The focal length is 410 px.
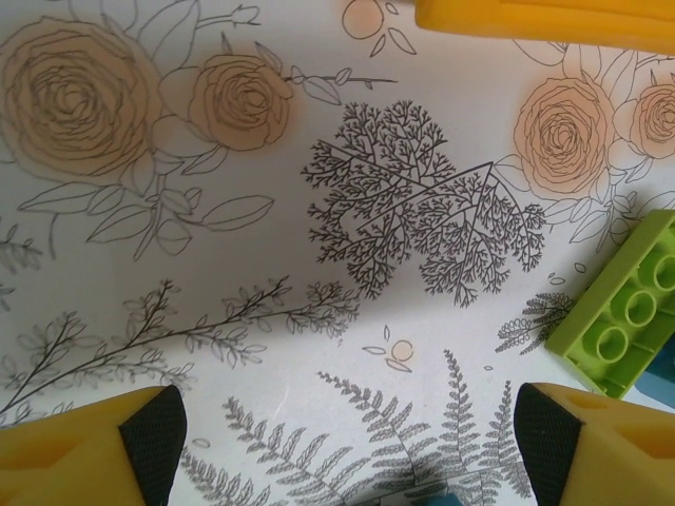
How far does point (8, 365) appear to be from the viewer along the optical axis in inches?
4.28

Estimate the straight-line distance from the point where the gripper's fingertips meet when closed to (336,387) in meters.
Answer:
0.039

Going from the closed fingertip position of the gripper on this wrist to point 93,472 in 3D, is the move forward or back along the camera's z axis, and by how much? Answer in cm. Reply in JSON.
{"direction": "back", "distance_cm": 3.1}

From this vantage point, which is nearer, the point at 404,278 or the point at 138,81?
the point at 138,81

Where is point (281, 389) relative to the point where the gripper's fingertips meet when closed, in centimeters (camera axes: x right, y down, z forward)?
(-2.0, 0.8, 3.3)

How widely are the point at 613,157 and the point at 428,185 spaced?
0.071 m

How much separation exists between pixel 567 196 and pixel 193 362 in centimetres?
13.4

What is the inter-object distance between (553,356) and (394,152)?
0.312 ft

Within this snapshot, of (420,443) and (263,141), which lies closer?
(263,141)

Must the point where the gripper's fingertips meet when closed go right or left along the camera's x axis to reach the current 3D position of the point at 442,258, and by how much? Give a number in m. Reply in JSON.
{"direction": "right", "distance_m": 0.031}

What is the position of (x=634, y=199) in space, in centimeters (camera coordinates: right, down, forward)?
(10.7, -2.0, 14.8)

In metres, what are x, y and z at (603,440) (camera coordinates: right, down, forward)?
(0.042, 0.029, 0.064)

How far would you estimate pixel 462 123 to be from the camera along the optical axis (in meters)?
0.129

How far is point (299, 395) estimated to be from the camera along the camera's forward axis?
0.129m

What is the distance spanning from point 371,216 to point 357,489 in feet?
0.302

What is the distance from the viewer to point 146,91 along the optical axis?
0.353 ft

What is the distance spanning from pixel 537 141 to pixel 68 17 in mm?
140

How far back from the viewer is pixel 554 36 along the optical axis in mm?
100

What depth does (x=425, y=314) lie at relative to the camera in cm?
13.5

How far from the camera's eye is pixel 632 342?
14.6cm

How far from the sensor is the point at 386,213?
127 mm

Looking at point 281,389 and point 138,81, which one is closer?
point 138,81

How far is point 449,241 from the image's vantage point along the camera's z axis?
0.134m

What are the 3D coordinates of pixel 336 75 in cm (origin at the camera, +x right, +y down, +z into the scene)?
(-0.1, -5.2, 11.8)

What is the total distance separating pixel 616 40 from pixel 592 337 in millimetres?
91
